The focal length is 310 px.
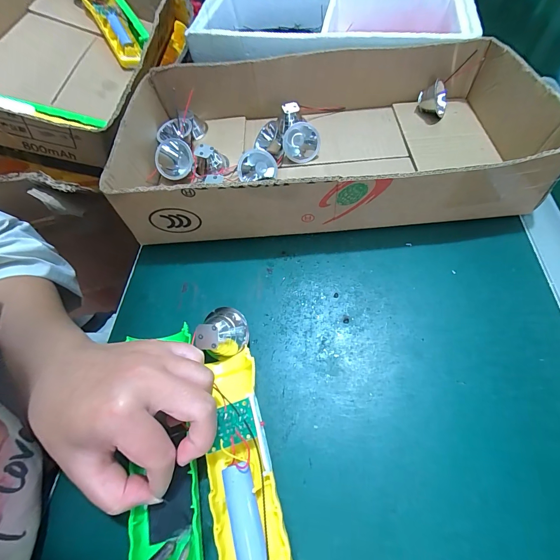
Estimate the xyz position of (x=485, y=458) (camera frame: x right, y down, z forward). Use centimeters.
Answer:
(14.5, 12.5, 21.7)

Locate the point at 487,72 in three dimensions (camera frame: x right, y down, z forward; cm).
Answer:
(24.7, -24.8, 34.7)

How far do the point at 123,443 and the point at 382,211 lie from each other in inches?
10.60

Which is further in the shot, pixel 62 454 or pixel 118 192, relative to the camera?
pixel 118 192

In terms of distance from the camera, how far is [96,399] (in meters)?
0.183

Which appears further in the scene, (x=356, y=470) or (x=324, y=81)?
(x=324, y=81)

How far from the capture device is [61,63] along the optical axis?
468mm

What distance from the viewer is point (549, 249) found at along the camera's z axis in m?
0.287

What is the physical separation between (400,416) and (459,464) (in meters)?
0.047

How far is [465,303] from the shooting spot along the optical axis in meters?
0.275

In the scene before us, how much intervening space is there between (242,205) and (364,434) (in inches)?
8.30

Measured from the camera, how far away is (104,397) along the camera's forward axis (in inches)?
7.17

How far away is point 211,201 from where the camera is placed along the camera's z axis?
27.4 centimetres

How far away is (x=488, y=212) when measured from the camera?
300 millimetres

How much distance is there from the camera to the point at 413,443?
9.00 inches

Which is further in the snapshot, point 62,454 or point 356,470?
point 356,470

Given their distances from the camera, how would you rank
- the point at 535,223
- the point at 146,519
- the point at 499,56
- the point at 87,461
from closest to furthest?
the point at 87,461, the point at 146,519, the point at 535,223, the point at 499,56

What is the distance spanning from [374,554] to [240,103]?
18.44 inches

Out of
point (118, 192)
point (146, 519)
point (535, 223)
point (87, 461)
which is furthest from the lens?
point (535, 223)

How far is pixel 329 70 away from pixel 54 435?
1.436 feet

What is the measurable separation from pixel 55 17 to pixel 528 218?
73.2cm

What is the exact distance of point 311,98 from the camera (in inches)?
15.56

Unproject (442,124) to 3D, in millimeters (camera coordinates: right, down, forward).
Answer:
(208, -200, 378)
